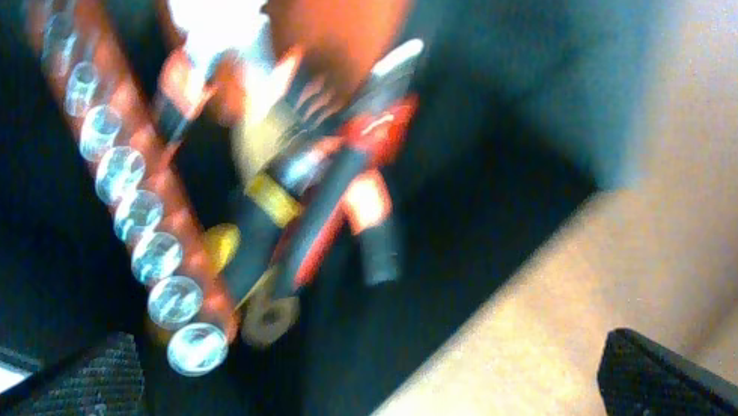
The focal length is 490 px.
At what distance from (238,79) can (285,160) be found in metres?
0.031

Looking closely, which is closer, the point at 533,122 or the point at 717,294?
the point at 533,122

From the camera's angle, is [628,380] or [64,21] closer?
[628,380]

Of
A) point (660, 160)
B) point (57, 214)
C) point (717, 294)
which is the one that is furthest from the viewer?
point (717, 294)

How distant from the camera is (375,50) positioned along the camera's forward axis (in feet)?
0.643

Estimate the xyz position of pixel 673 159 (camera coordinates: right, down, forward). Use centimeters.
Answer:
(25.5, -4.1, 40.1)

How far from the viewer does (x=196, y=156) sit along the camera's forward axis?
0.182 m

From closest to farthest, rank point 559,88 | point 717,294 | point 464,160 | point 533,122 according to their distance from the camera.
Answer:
point 559,88, point 533,122, point 464,160, point 717,294

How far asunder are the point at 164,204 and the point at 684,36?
0.352 metres

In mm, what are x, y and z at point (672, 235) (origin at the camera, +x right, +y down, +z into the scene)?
(298, 27, 475)

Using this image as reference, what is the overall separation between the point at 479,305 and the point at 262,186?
100mm

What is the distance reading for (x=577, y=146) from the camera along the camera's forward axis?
8.42 inches

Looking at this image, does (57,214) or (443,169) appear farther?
(443,169)

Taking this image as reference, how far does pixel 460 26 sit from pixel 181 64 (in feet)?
0.417

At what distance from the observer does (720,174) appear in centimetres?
46.8

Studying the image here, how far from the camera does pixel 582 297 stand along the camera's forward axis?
430 millimetres

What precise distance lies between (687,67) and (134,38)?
1.199 ft

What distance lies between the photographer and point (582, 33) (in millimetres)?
174

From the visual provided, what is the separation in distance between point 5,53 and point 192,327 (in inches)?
3.81

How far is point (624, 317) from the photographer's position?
507mm

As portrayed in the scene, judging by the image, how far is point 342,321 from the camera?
0.752ft

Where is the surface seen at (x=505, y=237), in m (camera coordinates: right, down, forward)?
(0.060, 0.013, 0.215)

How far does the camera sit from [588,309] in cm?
44.9
